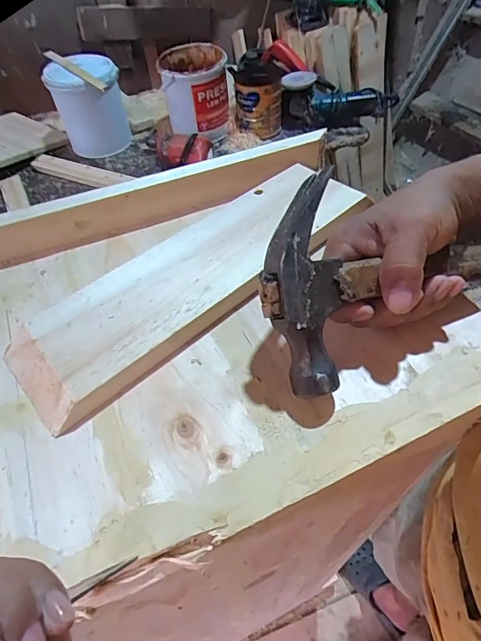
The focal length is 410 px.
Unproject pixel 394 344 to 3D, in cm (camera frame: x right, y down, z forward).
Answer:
(10.7, 1.7, 28.3)

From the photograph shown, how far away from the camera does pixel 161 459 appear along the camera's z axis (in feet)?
0.78

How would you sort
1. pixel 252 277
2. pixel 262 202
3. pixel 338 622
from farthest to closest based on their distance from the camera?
pixel 338 622 > pixel 262 202 > pixel 252 277

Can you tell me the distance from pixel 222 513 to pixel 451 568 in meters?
0.22

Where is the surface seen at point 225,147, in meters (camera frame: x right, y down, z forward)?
(-0.045, -0.506, 1.187)

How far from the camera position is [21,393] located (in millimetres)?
266

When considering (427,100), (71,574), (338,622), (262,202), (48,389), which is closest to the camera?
(71,574)

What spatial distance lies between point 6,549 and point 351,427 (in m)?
0.20

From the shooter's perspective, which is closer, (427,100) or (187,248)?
(187,248)

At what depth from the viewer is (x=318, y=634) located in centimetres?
102.8

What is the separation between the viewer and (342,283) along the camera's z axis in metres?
0.24

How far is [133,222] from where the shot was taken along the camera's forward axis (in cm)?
37.3

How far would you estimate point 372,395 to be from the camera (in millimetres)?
259

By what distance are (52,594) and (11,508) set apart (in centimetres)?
10.8

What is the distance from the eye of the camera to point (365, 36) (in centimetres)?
156.0

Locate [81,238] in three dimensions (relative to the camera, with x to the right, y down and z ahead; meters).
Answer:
(-0.143, -0.074, 0.365)

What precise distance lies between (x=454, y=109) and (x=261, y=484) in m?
2.22

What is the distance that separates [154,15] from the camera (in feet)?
6.54

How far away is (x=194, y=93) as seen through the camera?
1.10m

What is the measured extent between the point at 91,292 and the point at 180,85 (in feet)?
3.44

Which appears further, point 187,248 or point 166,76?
point 166,76

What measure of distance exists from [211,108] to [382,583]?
51.60 inches

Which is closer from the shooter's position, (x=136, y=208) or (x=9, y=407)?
(x=9, y=407)
